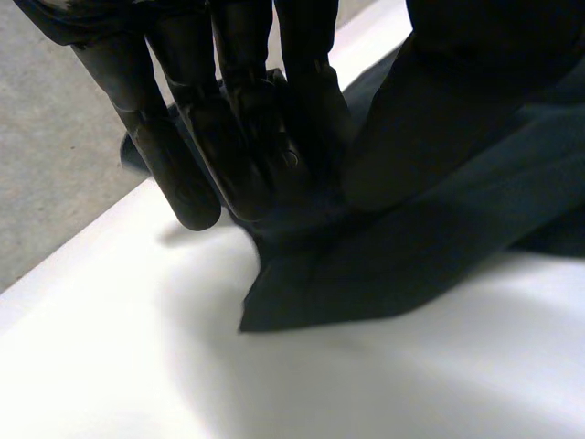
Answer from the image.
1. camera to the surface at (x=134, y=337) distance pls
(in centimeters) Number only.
18.8
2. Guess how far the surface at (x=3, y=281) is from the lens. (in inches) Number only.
16.8
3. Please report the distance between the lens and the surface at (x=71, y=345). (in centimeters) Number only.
21.8
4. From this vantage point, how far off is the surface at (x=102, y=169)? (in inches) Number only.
19.2
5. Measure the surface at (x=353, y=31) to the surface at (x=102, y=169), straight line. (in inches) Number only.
18.5
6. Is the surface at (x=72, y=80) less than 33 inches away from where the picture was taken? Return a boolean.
True
